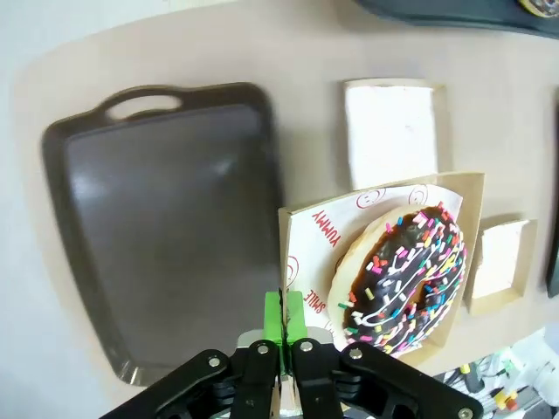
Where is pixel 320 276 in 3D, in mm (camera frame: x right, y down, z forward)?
(20, 31, 151)

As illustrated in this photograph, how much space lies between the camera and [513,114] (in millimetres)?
358

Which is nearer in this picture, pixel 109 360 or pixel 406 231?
pixel 406 231

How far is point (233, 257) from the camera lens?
0.376 metres

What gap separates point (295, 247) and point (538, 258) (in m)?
0.549

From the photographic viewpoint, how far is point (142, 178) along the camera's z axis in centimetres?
34.3

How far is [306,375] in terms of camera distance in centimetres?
8.6

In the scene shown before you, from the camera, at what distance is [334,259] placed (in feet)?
0.497

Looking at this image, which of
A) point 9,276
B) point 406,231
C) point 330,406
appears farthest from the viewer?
point 9,276

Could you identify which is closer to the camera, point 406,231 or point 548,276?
point 406,231

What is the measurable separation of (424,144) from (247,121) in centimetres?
21.7

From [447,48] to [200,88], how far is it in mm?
312

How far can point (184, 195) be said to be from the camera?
1.153 ft

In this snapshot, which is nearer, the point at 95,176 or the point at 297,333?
the point at 297,333

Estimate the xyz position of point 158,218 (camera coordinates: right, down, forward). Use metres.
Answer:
(-0.143, 0.006, 0.356)

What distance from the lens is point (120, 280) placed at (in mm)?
375

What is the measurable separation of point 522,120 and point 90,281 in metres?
0.665

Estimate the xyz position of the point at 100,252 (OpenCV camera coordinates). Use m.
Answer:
(-0.232, 0.051, 0.363)

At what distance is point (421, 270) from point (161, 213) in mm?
296

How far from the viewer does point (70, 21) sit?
28.4 centimetres

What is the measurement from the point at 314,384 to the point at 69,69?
1.367 ft

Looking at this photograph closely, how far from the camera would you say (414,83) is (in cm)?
33.5

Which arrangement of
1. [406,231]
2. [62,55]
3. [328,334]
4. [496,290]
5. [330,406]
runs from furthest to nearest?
[496,290] > [62,55] > [406,231] > [328,334] > [330,406]
